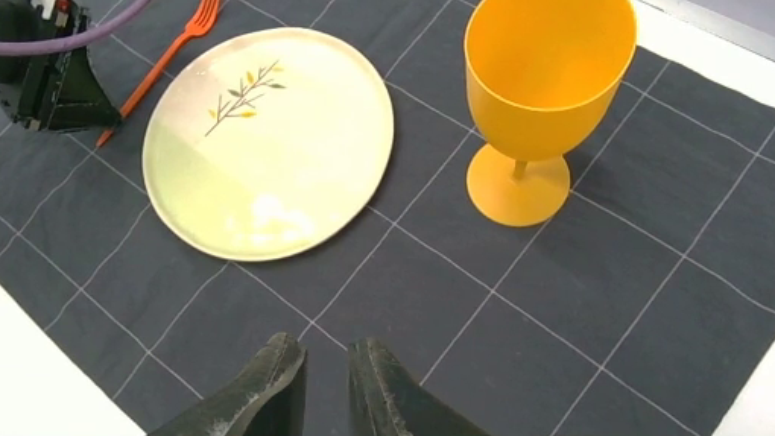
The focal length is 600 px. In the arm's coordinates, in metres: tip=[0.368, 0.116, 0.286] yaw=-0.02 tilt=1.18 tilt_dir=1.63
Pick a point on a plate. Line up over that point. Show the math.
Plate: at (269, 140)
Spot straight below the gripper: (405, 418)
Gap right in the image ≈ -0.105 m
Gap up in the image ≈ 0.221 m
Image right, in the arm's axes = (cos(yaw), sin(yaw)) = (cos(-0.02), sin(-0.02)) = (1.000, -0.020)
Image up, in the arm's axes = (-sin(yaw), cos(yaw)) = (0.020, 1.000)
Move = gap right · image right + gap up · image up = -0.105 · (1.000, -0.020) + 0.221 · (0.020, 1.000) = (-0.101, 0.223) m
New position = tip + move = (0.368, 0.116) + (-0.101, 0.223) = (0.267, 0.339) m
Distance to move = √((-0.101)² + 0.223²) = 0.245 m
Lined up to begin with (within 0.02 m)? 0.245 ≥ 0.02, so no
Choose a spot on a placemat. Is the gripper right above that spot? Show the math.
Placemat: at (620, 318)
Spot straight below the gripper: (405, 418)
Gap right in the image ≈ 0.147 m
Gap up in the image ≈ 0.065 m
Image right, in the arm's axes = (cos(yaw), sin(yaw)) = (cos(-0.02), sin(-0.02)) = (1.000, -0.020)
Image up, in the arm's axes = (-sin(yaw), cos(yaw)) = (0.020, 1.000)
Move = gap right · image right + gap up · image up = 0.147 · (1.000, -0.020) + 0.065 · (0.020, 1.000) = (0.148, 0.062) m
New position = tip + move = (0.368, 0.116) + (0.148, 0.062) = (0.516, 0.178) m
Distance to move = √(0.148² + 0.062²) = 0.160 m
Lined up (within 0.02 m)? 0.160 ≥ 0.02, so no
